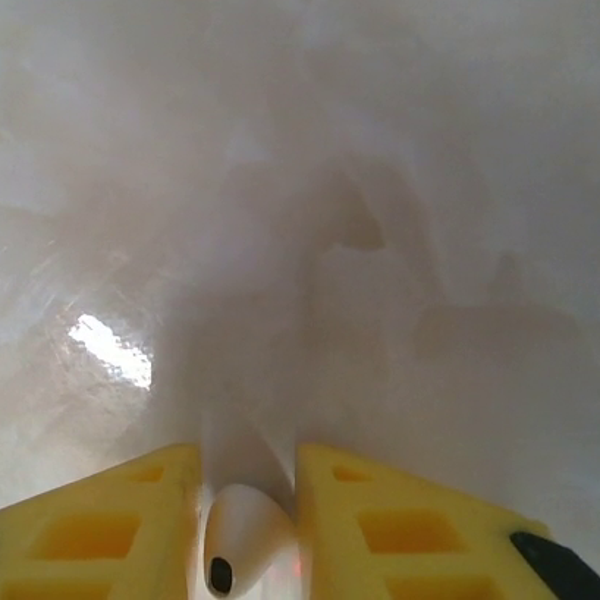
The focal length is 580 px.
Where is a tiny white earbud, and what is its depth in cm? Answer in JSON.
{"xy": [250, 530], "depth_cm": 9.0}
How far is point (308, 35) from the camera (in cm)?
7.9
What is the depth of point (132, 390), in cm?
9.5
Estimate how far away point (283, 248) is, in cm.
8.6
